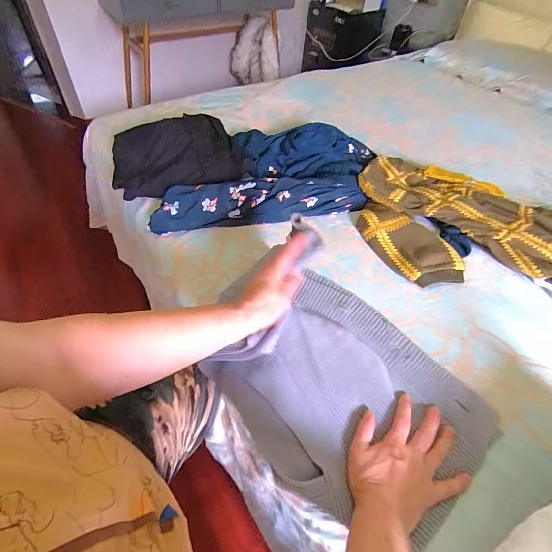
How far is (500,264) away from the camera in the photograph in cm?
69.4

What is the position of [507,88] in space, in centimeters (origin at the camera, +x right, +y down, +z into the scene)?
(99.7, -81.2, 138.6)

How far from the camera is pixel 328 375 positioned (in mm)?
508

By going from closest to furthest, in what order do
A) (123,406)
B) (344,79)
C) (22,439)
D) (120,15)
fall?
(22,439), (123,406), (344,79), (120,15)

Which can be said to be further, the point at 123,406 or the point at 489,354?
the point at 489,354

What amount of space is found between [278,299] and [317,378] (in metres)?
0.14

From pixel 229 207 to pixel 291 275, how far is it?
0.941 ft

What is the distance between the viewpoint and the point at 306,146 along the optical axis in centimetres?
88.0

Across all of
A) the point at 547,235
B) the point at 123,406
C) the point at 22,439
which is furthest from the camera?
the point at 547,235

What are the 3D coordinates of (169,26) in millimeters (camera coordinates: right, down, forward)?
(-554, -1290, 1554)

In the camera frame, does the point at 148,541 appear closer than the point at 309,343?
Yes

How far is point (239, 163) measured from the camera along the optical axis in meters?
0.84

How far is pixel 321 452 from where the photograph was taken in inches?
17.48

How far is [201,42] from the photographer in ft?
6.82

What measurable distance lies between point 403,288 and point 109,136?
1.00 m

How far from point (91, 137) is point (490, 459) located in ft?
4.21

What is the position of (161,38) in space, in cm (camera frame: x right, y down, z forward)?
(-63.8, -131.6, 166.2)

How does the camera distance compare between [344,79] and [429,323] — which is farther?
[344,79]

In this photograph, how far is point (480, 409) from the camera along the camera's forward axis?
1.657 feet

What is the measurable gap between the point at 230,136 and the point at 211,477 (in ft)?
3.35

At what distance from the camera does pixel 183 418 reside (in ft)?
1.74

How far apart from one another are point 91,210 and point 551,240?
1435mm

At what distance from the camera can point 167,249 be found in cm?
68.8
